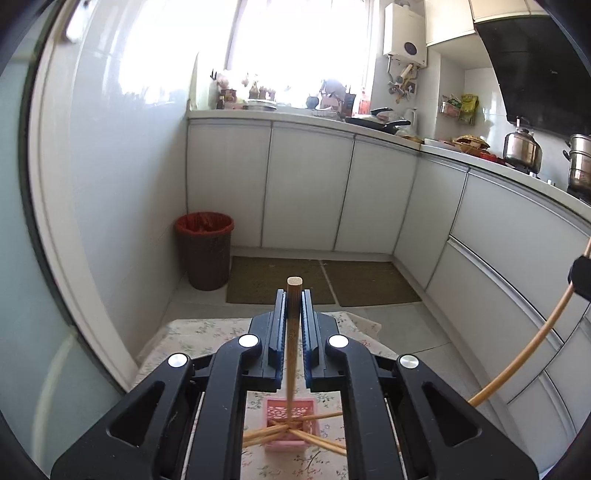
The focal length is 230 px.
Measured from the camera, the pink perforated square holder at x=292, y=423 is 23.8cm away.
From the camera's viewpoint, the closer of the round light wooden chopstick at x=292, y=343 and the spot at pixel x=482, y=160 is the round light wooden chopstick at x=292, y=343.
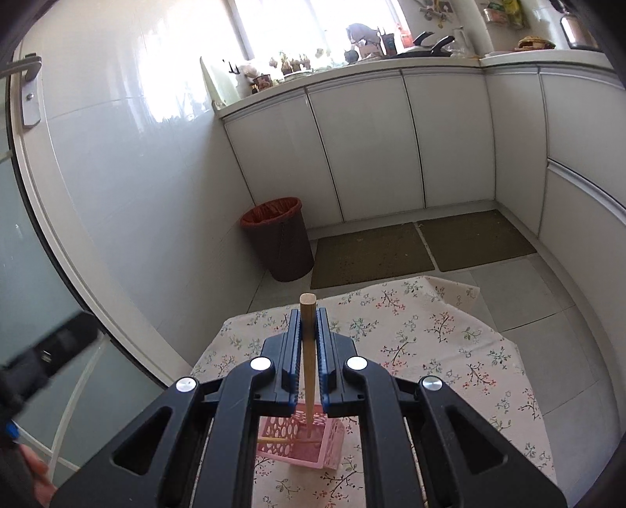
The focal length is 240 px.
Measured from the camera, the spot at pixel x=203, y=323 is 69.0cm away.
From the camera's viewpoint, the closer of the spot at pixel x=434, y=170 and the flowered desk at x=449, y=352 is the flowered desk at x=449, y=352.
